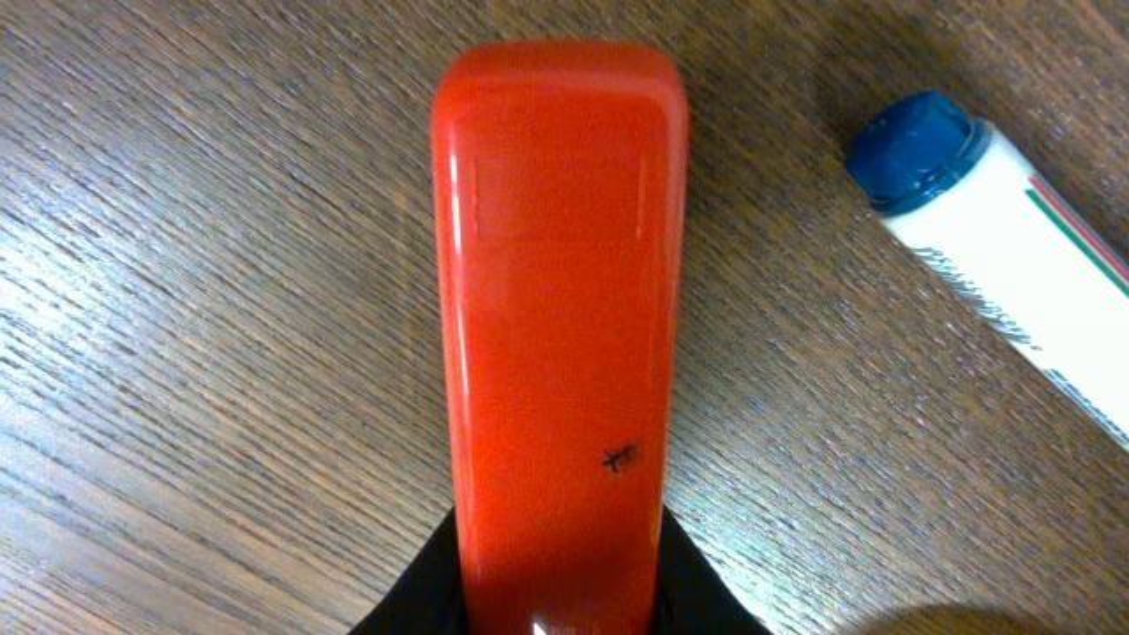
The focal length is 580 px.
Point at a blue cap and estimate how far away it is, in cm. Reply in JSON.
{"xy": [919, 147], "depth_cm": 6.8}
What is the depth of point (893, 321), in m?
0.089
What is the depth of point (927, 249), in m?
0.073
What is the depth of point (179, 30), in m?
0.081
